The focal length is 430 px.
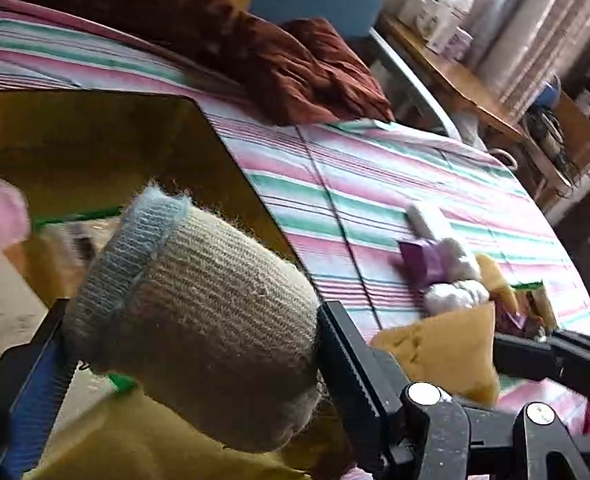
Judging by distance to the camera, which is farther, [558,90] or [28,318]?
[558,90]

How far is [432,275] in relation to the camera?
1.356 ft

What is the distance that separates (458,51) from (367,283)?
1498 mm

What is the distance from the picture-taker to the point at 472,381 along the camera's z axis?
13.9 centimetres

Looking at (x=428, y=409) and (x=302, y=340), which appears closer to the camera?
(x=428, y=409)

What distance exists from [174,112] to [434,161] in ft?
1.621

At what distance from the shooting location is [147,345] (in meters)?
0.094

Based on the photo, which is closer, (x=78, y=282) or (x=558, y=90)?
(x=78, y=282)

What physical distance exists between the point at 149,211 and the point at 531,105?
2242mm

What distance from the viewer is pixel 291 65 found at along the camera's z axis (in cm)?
46.0

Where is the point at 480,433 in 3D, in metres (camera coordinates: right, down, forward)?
(0.041, 0.041, 0.078)

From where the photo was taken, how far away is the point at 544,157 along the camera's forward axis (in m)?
1.719

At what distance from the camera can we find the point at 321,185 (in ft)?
1.410

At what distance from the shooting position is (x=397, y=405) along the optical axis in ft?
0.267

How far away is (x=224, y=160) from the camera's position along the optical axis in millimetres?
291

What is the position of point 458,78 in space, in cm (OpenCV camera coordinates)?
(56.3, -50.2, 127.5)

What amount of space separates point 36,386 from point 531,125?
2.168 m
